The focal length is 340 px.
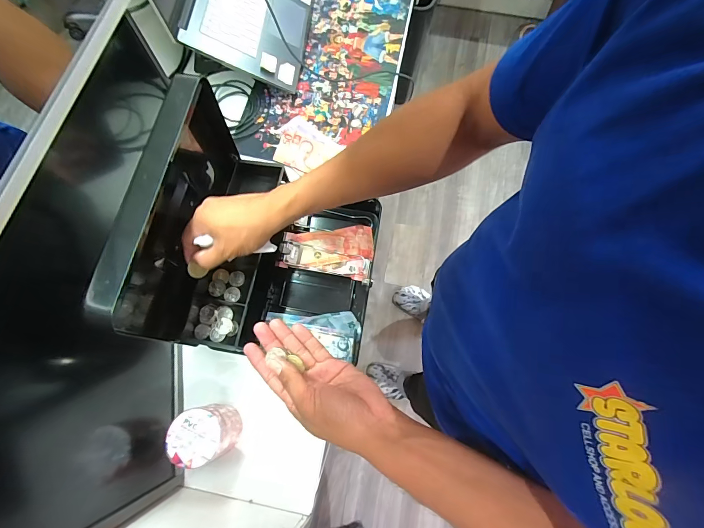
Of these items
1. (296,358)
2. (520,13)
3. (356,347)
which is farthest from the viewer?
(520,13)

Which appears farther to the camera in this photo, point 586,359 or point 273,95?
point 273,95

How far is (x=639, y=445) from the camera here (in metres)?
0.147

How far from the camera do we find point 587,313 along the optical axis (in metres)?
0.170

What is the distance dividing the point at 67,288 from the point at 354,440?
49.4 cm

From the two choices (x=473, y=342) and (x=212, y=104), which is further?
(x=212, y=104)

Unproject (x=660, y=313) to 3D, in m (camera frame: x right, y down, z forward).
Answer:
(0.129, 0.021, 0.142)

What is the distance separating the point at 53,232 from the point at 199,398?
1.086 feet

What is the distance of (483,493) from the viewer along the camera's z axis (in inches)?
12.02

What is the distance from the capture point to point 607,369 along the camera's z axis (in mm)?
159

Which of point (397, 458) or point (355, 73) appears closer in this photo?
point (397, 458)

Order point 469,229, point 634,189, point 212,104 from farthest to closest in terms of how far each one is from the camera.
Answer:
point 469,229, point 212,104, point 634,189

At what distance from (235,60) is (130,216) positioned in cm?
48.5

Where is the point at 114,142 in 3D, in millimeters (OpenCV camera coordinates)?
(-489, -250, 697)

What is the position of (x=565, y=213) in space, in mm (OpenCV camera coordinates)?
(119, -28, 190)

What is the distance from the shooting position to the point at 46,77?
37.3 centimetres

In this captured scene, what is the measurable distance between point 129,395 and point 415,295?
1033mm

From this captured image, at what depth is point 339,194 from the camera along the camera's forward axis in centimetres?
39.5

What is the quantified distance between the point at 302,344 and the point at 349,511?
113.7 centimetres

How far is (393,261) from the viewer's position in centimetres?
147.2

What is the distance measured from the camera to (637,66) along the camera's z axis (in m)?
0.171

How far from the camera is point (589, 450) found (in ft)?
0.541

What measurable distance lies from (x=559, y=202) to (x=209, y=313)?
1.517 feet
